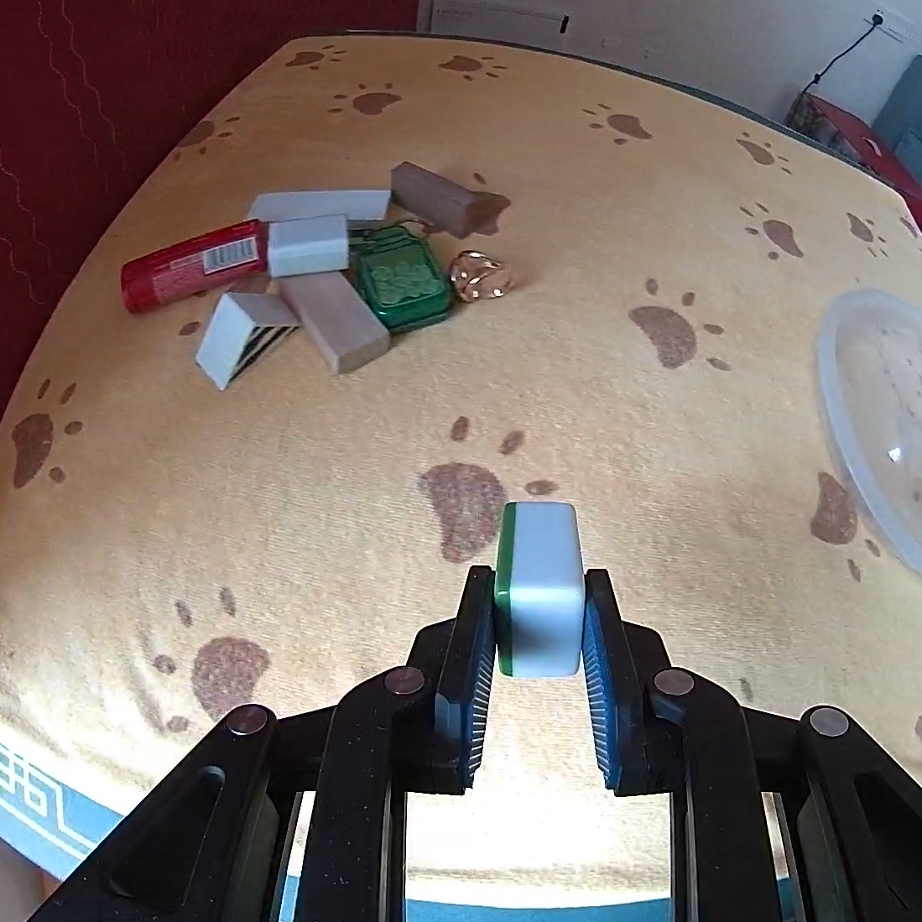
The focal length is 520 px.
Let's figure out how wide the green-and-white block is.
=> 1.9 cm
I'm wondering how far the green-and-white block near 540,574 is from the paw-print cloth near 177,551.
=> 18.4 cm
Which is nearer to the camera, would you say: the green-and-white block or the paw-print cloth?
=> The green-and-white block
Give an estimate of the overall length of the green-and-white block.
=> 4.3 cm
